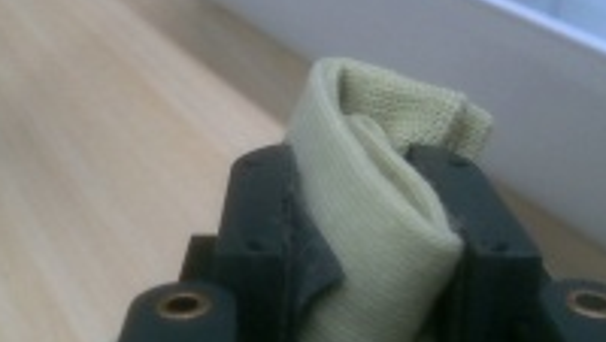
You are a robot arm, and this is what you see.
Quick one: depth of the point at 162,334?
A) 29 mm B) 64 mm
B) 64 mm
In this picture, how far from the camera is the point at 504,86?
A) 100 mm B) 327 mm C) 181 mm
C) 181 mm
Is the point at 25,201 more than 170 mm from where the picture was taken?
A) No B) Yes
B) Yes
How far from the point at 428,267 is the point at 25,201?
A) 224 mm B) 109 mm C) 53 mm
A) 224 mm
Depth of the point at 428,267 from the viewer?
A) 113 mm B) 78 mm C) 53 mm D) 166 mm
B) 78 mm
